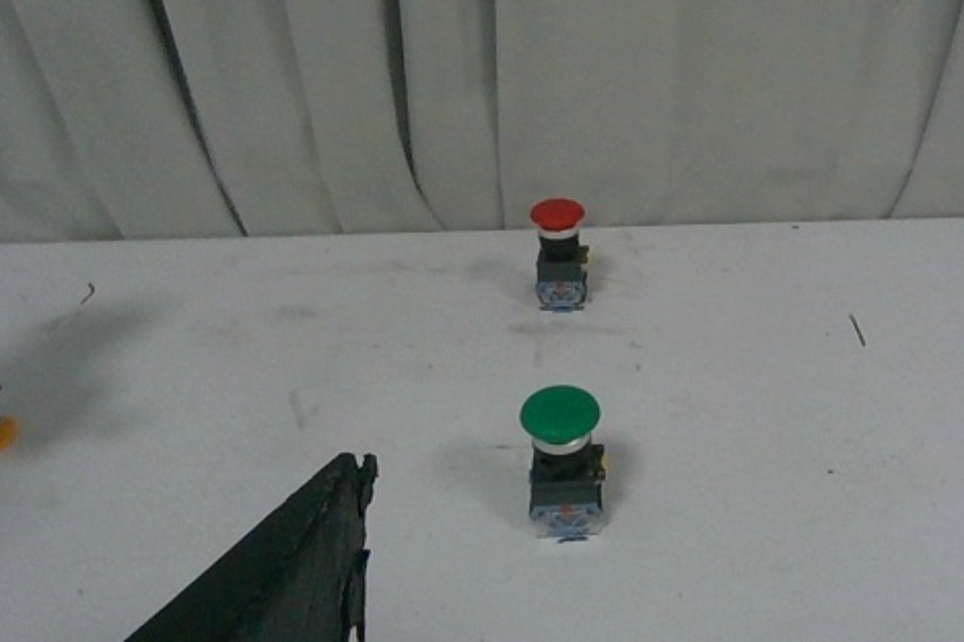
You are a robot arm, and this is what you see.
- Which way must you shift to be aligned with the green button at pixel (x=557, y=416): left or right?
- left
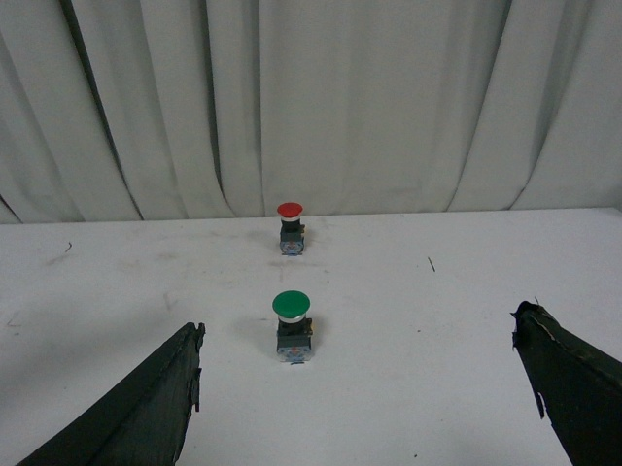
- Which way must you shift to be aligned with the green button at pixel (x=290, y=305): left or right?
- left
